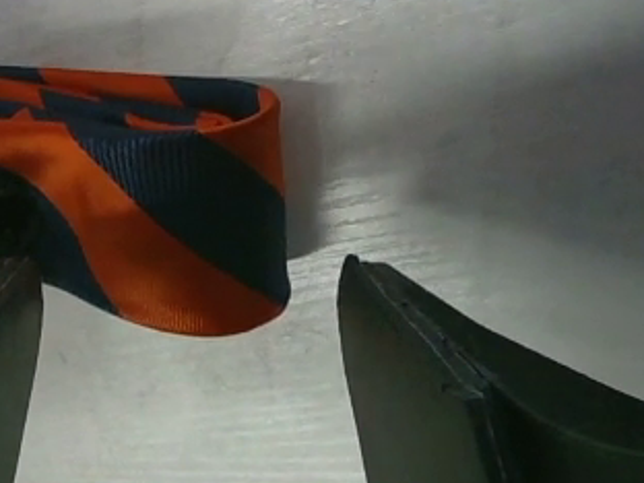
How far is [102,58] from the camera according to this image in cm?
17.8

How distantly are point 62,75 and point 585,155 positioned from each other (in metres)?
0.112

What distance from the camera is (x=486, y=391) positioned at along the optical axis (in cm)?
9.0

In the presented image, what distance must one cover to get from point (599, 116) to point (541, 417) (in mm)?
92

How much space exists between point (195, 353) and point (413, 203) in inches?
2.70

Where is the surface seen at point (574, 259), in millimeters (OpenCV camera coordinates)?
(49, 3, 169)

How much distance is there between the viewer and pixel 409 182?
0.563 ft

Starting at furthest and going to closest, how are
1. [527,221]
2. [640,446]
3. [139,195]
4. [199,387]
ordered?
[199,387]
[527,221]
[139,195]
[640,446]

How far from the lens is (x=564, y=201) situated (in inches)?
6.51

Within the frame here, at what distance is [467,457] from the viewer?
9.1cm

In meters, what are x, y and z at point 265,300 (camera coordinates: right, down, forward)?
(-0.012, 0.012, 0.164)

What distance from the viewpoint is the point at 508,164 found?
6.49 inches

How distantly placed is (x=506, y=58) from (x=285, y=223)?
5.3cm

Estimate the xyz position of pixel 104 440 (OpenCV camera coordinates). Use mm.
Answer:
(-60, 55, 223)

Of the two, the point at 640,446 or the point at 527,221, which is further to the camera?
the point at 527,221

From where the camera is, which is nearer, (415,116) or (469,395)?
(469,395)

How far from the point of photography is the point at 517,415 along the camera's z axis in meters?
0.081

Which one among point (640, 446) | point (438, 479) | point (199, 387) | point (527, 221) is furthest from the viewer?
point (199, 387)

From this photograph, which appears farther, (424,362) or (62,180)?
(62,180)

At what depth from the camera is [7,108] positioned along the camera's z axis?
0.165m

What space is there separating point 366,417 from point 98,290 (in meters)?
0.058

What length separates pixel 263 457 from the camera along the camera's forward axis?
0.210 m

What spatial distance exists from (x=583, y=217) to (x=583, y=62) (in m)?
0.030
